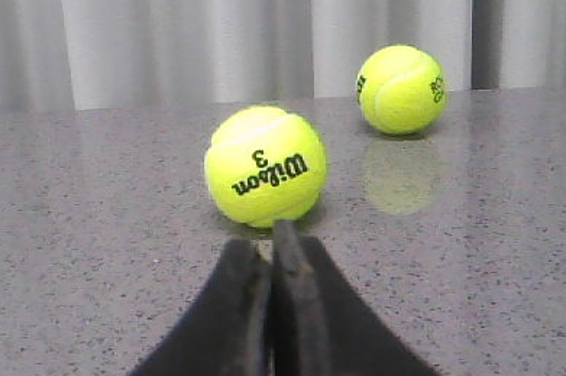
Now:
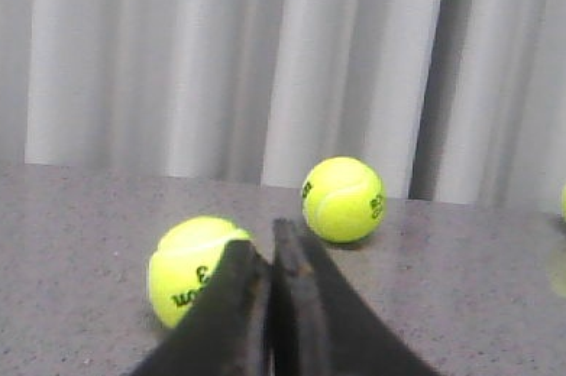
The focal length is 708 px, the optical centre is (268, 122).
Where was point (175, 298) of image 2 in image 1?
[236, 186]
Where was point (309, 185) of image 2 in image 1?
[362, 79]
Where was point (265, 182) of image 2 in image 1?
[319, 94]
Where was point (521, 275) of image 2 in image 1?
out of view
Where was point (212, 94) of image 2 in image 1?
[250, 11]
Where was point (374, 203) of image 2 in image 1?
[434, 85]
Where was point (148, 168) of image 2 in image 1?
[197, 99]
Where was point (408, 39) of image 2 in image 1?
out of view
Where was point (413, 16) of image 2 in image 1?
out of view
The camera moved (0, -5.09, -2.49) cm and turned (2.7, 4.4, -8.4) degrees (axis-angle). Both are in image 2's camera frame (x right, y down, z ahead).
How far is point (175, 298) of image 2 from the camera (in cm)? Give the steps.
In image 1: (236, 186)
Lens distortion: small
With the camera's turn undone = (236, 186) rotated by (-2.7, -4.4, 8.4) degrees = (169, 211)
Shift in y = 211 - 298 = -87 px
Pixels from centre = 211 - 122 = 89 px
Depth = (focal length · move down - pixels from centre · move ahead) / shift = (708 · (-5.09) - 89 · (-2.49)) / (-87) = (-3603.72 - (-221.61)) / (-87) = -3382.11 / (-87) = 38.9 cm
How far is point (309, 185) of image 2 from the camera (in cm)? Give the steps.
In image 1: (362, 79)
Lens distortion: small
With the camera's turn undone = (362, 79) rotated by (-2.7, -4.4, 8.4) degrees = (310, 123)
Shift in y = 123 - 185 = -62 px
Pixels from centre = 123 - 122 = 1 px
Depth = (focal length · move down - pixels from centre · move ahead) / shift = (708 · (-5.09) - 1 · (-2.49)) / (-62) = (-3603.72 - (-2.49)) / (-62) = -3601.23 / (-62) = 58.1 cm
